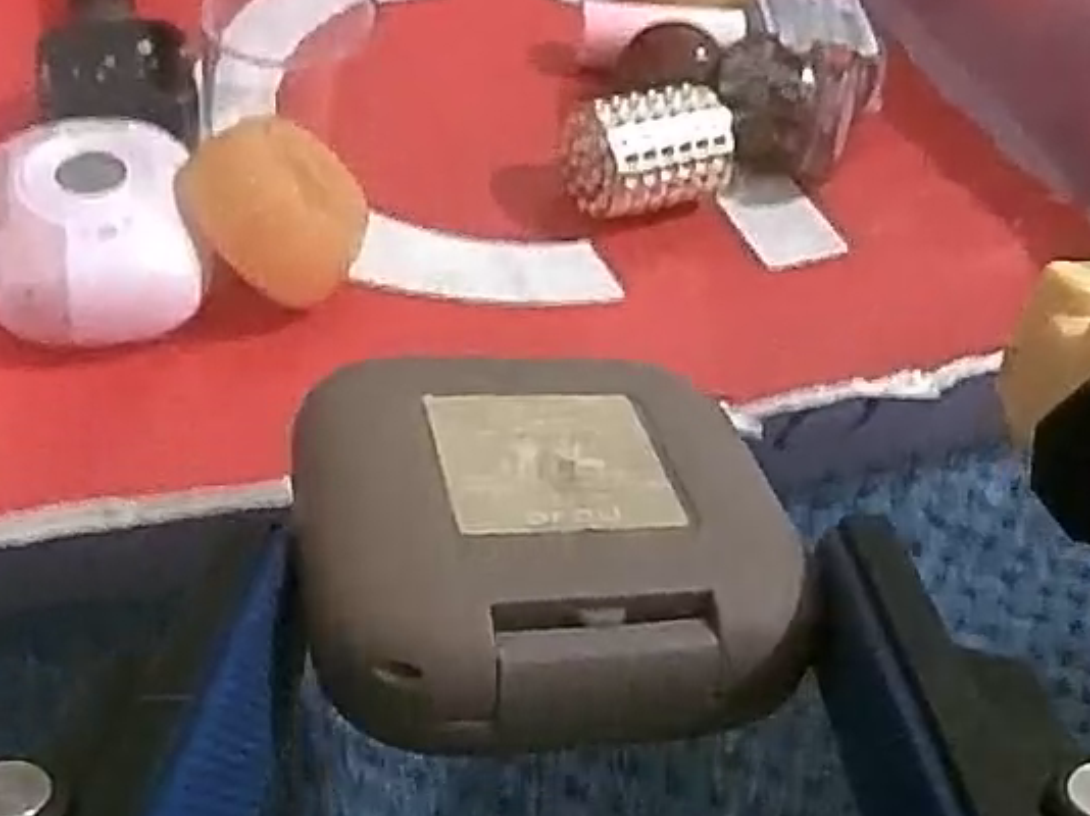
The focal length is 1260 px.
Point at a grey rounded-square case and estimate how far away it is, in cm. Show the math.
Location: (554, 557)
Edge pixels: (294, 556), (805, 556)
Span in pixels = 805 - 294 = 511 px
Physical span ~ 4.7 cm
Depth = focal length * physical span / span in pixels = 1260 * 4.7 / 511 = 11.6 cm
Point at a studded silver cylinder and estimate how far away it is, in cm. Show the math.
Location: (656, 149)
Edge pixels: (564, 166), (733, 138)
Span in pixels = sqrt((733 - 564)**2 + (166 - 138)**2) = 171 px
Physical span ~ 3.7 cm
Depth = focal length * physical span / span in pixels = 1260 * 3.7 / 171 = 27.3 cm
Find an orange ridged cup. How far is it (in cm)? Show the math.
Location: (268, 211)
Edge pixels: (203, 139), (349, 275)
Span in pixels = sqrt((349 - 203)**2 + (275 - 139)**2) = 200 px
Physical span ~ 3.7 cm
Depth = focal length * physical span / span in pixels = 1260 * 3.7 / 200 = 23.3 cm
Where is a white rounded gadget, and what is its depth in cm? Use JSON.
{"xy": [84, 231], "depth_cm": 20.9}
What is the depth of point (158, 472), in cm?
20.2
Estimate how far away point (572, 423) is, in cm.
12.7
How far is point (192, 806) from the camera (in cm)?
8.0
